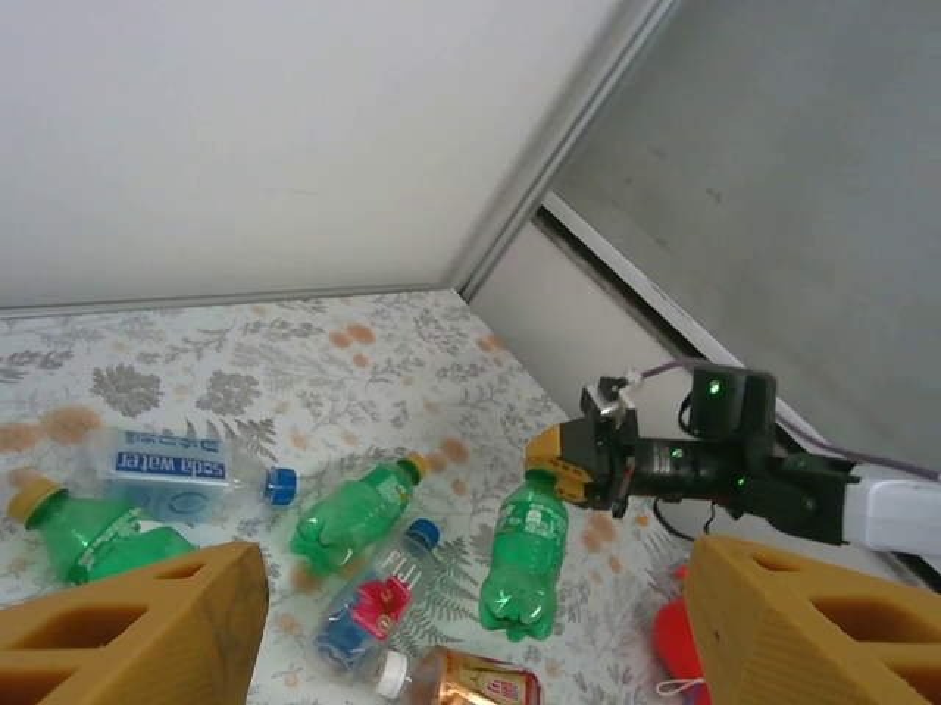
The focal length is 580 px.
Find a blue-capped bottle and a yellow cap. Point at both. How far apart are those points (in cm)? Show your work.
Blue-capped bottle: pixel (181, 478), depth ≈ 42.6 cm
Yellow cap: pixel (27, 500), depth ≈ 37.7 cm
Gap across the image ≈ 7.8 cm
Depth gap = 42.6 - 37.7 = 4.9 cm
Straight-line distance = √(gap across the image² + depth gap²) = √(7.8² + 4.9²) = 9.2 cm
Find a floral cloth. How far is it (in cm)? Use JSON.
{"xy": [331, 385], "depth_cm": 66.8}
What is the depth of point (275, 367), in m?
0.642
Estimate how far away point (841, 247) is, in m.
0.742
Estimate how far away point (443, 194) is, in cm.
88.4
